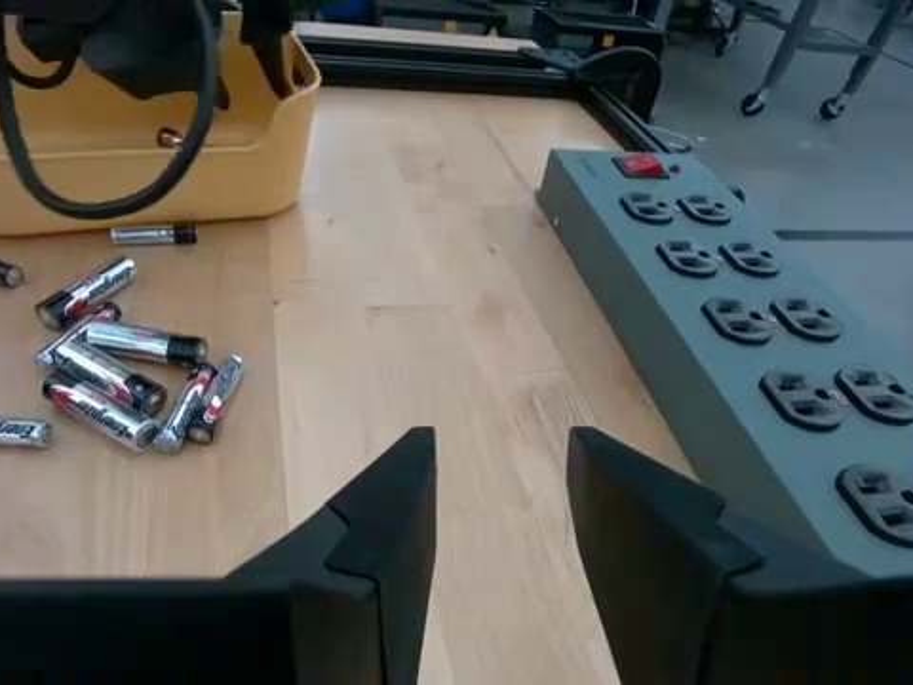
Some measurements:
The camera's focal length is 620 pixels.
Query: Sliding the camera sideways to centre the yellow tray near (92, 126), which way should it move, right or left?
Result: Left.
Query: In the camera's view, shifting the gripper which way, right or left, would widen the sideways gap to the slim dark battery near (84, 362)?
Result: Right.
